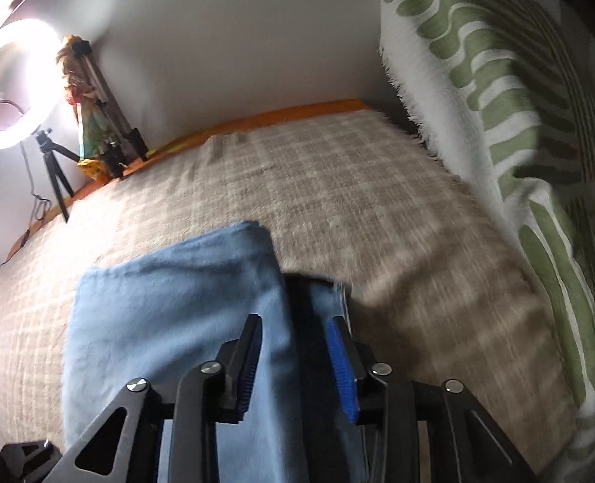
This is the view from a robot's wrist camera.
Could you figure out which of point [388, 206] and point [213, 409] is farther away? -> point [388, 206]
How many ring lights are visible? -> One ring light
Point [324, 229] vs the pants at [160, 320], which is nearer the lens? -> the pants at [160, 320]
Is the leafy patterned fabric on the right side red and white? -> No, the patterned fabric on the right is green and white.
Between point [367, 170] and point [99, 343], which is nearer the lens? -> point [99, 343]
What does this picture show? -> A two-fingered gripper is held over folded blue fabric on a beige checked cloth, with a glowing ring light at the back left and a green and white patterned cloth on the right.
